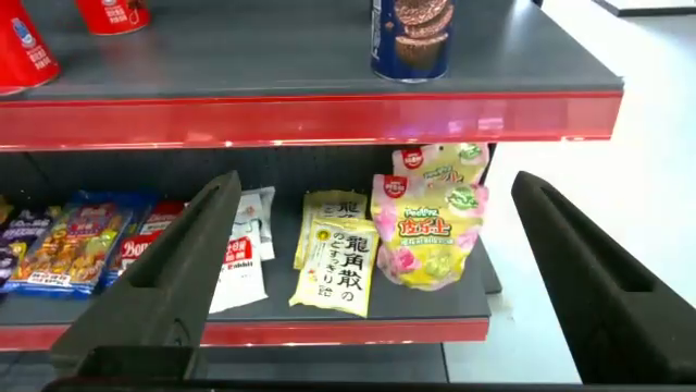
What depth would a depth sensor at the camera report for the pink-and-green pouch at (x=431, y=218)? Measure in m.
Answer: About 0.547 metres.
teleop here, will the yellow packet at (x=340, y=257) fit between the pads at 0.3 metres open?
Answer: Yes.
